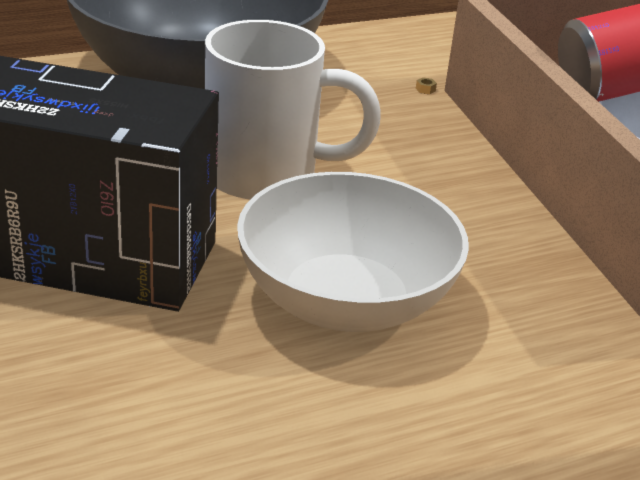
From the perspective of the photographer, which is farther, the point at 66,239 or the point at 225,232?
the point at 225,232

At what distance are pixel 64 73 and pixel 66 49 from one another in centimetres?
246.9

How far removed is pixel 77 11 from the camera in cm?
67.4

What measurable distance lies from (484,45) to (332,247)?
0.21m

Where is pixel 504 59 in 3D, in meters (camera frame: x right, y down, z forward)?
(0.118, -0.115, 0.675)

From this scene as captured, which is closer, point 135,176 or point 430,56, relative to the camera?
point 135,176

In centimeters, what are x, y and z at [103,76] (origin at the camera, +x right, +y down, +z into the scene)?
(-11.0, -8.3, 53.8)

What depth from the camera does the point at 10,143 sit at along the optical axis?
0.50 metres

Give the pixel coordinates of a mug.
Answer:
[275,104]

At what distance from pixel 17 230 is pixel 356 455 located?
0.20 m

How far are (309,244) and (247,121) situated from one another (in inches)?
3.19

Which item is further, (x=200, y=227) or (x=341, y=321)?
(x=200, y=227)

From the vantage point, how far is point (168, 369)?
499 mm

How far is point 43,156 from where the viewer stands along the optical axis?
499 millimetres

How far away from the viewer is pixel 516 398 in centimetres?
50.0

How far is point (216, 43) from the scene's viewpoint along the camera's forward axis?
0.62 metres

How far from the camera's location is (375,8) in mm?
3313

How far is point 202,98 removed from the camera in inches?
20.71
